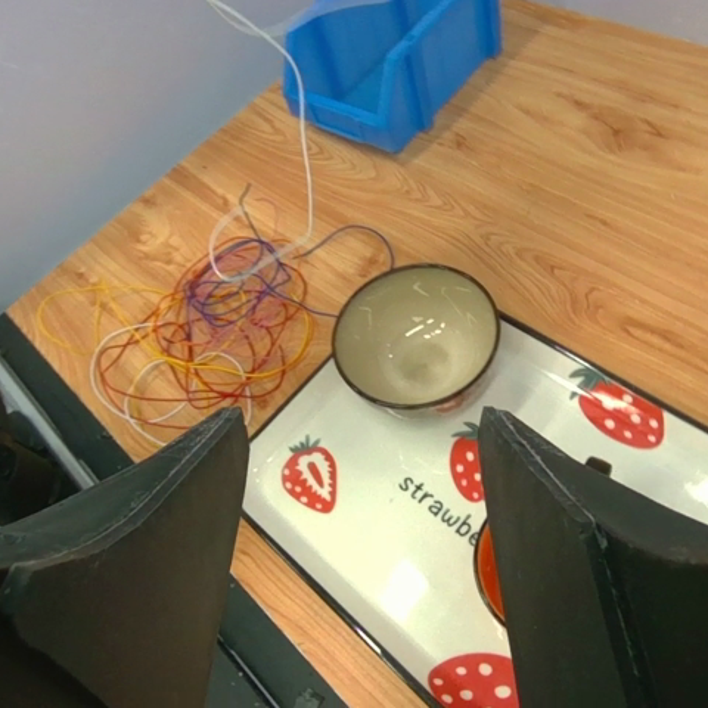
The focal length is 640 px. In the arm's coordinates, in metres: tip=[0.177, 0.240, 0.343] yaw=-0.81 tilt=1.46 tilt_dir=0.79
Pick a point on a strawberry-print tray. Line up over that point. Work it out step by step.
Strawberry-print tray: pixel (365, 494)
Where the gripper would land: (487, 641)
Gap right in the picture ~ -0.085 m
Gap up in the picture ~ 0.110 m
Picture right, in the arm's axes = (cos(yaw), sin(yaw)) = (cos(-0.81), sin(-0.81)) = (0.689, -0.724)
Picture up, in the arm's axes = (-sin(yaw), cos(yaw)) = (0.724, 0.689)
Move = gap right * picture right + gap up * picture up = -0.085 * (0.689, -0.724) + 0.110 * (0.724, 0.689) = (0.021, 0.137) m
New position = tip + move = (0.177, 0.240) + (0.021, 0.137) = (0.198, 0.377) m
Length of the move = sqrt(0.021**2 + 0.137**2) = 0.139 m
Lined up before moving (within 0.02 m)? 0.139 >= 0.02, so no
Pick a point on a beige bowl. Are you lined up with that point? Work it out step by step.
Beige bowl: pixel (418, 320)
Where the gripper would land: (487, 641)
Gap right in the picture ~ -0.031 m
Gap up in the picture ~ 0.246 m
Picture right, in the arm's axes = (cos(yaw), sin(yaw)) = (cos(-0.81), sin(-0.81)) = (0.689, -0.724)
Picture up, in the arm's axes = (-sin(yaw), cos(yaw)) = (0.724, 0.689)
Move = gap right * picture right + gap up * picture up = -0.031 * (0.689, -0.724) + 0.246 * (0.724, 0.689) = (0.157, 0.192) m
New position = tip + move = (0.177, 0.240) + (0.157, 0.192) = (0.334, 0.432) m
Length of the move = sqrt(0.157**2 + 0.192**2) = 0.248 m
Lined up (within 0.02 m)? 0.248 >= 0.02, so no
